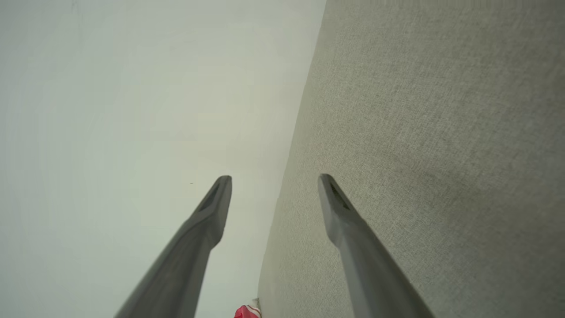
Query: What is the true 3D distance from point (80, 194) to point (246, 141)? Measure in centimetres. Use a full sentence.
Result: The distance of point (80, 194) from point (246, 141) is about 56.3 centimetres.
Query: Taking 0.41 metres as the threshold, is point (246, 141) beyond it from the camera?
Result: Yes
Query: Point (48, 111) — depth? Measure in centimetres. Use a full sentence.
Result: Measured from the camera, point (48, 111) is 52.8 centimetres away.
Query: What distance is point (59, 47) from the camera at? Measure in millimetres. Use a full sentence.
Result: The distance from the camera to point (59, 47) is 467 millimetres.
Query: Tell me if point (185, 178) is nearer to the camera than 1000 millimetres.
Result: Yes
